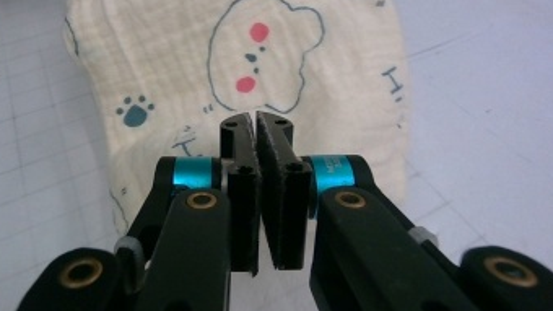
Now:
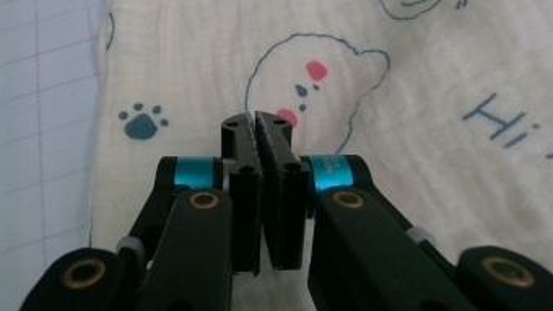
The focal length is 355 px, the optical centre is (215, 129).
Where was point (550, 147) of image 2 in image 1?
hidden
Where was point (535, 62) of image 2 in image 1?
hidden
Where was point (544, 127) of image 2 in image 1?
hidden
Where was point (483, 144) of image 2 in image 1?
hidden
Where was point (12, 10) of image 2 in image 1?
out of view
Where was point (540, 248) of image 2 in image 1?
hidden
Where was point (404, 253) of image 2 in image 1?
on the gripper
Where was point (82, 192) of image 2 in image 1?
[13, 293]
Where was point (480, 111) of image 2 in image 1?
hidden
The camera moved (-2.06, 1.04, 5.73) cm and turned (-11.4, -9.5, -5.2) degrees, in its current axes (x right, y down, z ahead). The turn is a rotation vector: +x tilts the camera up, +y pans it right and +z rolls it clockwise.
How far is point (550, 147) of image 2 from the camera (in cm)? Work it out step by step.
In image 1: hidden, so can't triangulate
Depth by eye ~ 10.9 cm
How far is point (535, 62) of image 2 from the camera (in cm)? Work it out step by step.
In image 1: hidden, so can't triangulate
Depth by eye ~ 12.3 cm
